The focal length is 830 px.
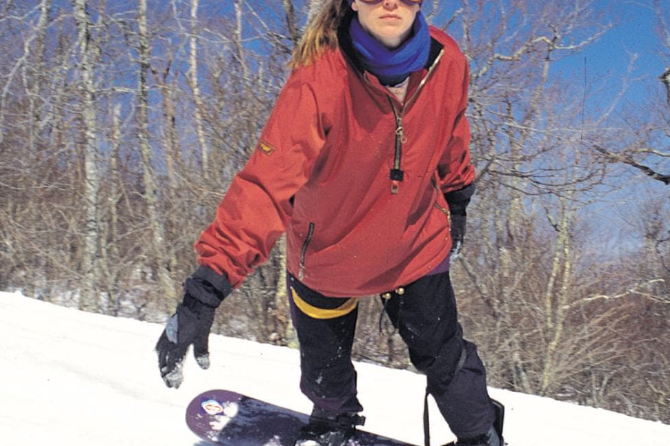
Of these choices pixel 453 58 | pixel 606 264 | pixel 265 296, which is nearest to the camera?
pixel 453 58

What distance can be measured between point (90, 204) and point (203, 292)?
413 inches

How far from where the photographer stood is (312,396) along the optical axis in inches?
108

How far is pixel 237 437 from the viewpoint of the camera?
2.76 m

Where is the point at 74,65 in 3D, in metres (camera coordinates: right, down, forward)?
(-4.21, -2.57, 13.60)

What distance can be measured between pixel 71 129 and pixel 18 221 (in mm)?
1805

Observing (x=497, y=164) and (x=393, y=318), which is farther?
(x=497, y=164)

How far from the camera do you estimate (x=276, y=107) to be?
2.17 m

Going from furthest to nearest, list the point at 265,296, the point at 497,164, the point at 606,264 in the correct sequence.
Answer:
the point at 606,264, the point at 497,164, the point at 265,296

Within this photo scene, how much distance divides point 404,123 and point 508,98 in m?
9.11

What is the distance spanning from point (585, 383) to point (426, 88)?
13.0 m

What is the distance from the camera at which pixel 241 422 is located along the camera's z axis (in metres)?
2.85

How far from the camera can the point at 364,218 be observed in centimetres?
233

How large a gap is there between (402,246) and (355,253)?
0.47ft

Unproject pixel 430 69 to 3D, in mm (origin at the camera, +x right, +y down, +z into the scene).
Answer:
(267, -425, 2277)

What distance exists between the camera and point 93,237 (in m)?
11.9

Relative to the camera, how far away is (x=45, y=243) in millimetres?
11800

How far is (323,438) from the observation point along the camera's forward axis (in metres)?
2.69

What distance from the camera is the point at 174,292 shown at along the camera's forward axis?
36.1 ft

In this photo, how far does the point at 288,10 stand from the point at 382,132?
8034 mm

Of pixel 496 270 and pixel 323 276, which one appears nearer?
pixel 323 276

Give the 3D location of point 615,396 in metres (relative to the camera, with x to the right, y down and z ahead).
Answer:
(4.87, 3.00, 14.28)

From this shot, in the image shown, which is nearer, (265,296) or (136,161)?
(265,296)
